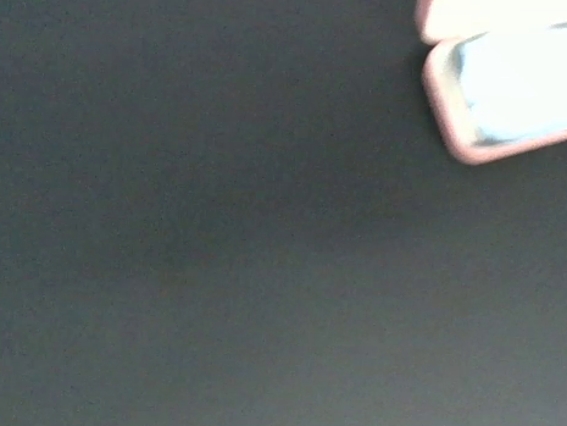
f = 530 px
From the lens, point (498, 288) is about 26.7cm away.
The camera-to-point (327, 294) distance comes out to 27.2cm.
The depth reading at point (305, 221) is 28.1cm.
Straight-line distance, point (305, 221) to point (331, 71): 8.8cm.
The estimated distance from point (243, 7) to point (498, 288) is 21.3cm.
